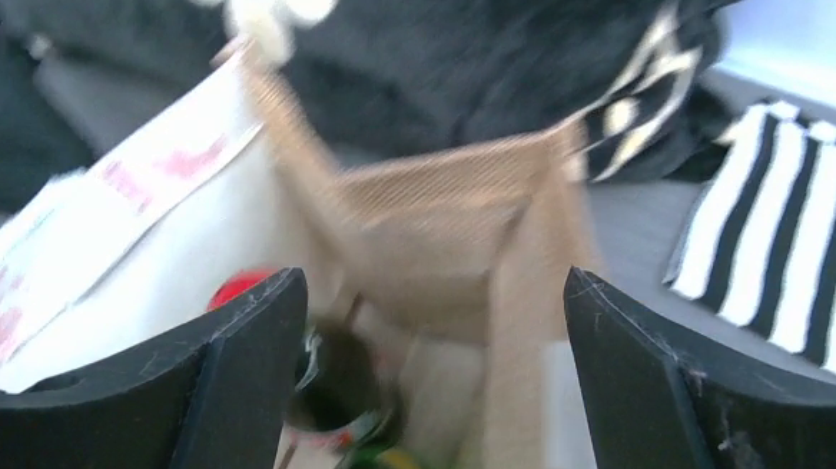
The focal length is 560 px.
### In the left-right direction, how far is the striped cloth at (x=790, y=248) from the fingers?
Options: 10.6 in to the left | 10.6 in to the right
10.6 in to the right

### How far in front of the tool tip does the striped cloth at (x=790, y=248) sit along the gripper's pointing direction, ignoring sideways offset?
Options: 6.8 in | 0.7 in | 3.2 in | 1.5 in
6.8 in

